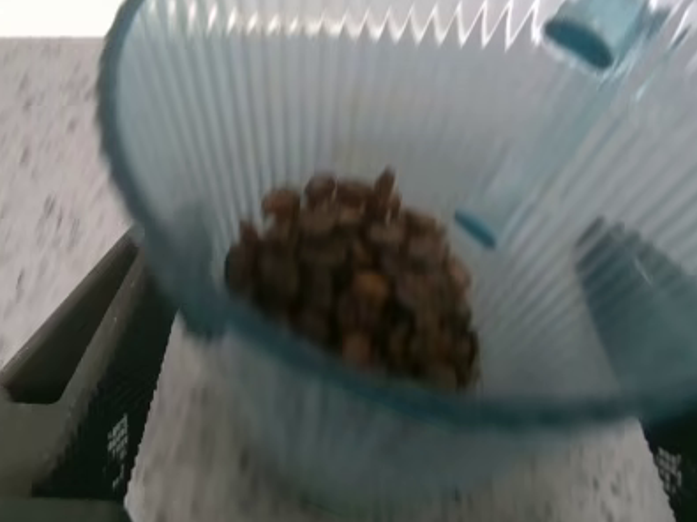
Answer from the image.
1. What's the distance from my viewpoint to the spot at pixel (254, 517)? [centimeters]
I'd say 13.4 centimeters.
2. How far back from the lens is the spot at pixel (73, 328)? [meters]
Its depth is about 0.086 meters.
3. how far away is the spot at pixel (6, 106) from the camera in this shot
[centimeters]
The depth is 19.4 centimeters.
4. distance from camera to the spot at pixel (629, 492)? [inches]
Maybe 5.8 inches.
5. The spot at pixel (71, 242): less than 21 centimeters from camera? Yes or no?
yes
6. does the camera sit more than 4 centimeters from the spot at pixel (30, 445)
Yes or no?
yes
